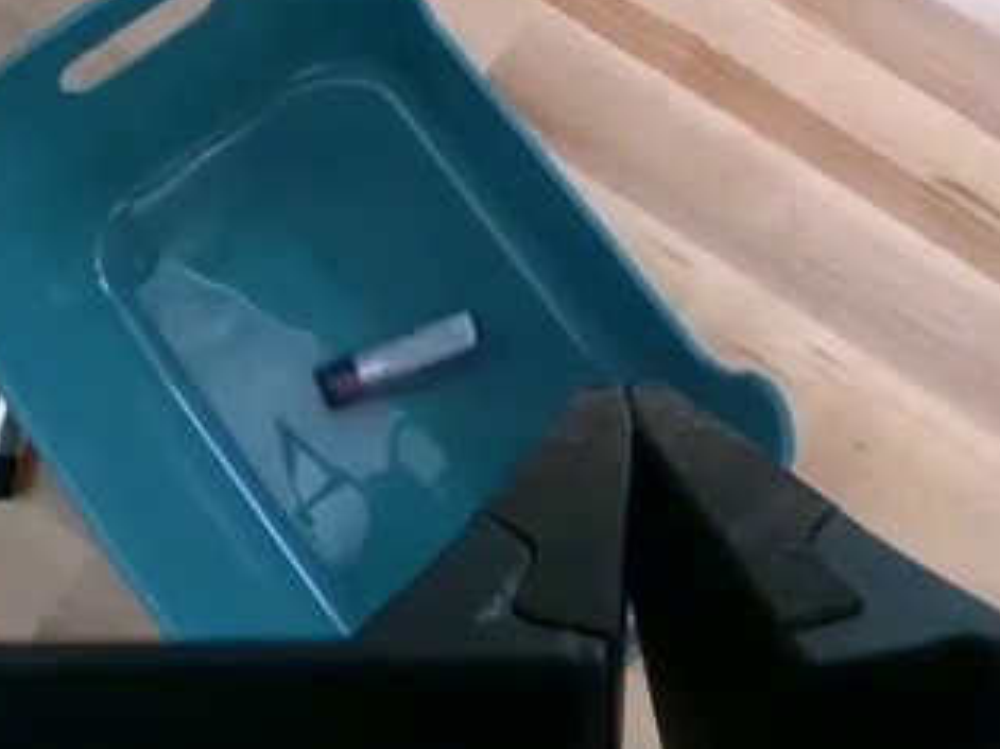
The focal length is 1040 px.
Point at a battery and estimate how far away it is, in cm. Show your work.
Location: (434, 342)
Opposite edges: (320, 391), (474, 332)
Apparent span = √((474 - 320)² + (391 - 332)²) = 165 px
Physical span ≈ 5.1 cm
Distance = focal length × physical span / apparent span = 1040 × 5.1 / 165 = 32.1 cm
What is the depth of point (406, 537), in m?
0.313
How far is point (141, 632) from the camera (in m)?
0.305
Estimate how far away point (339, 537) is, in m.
0.312
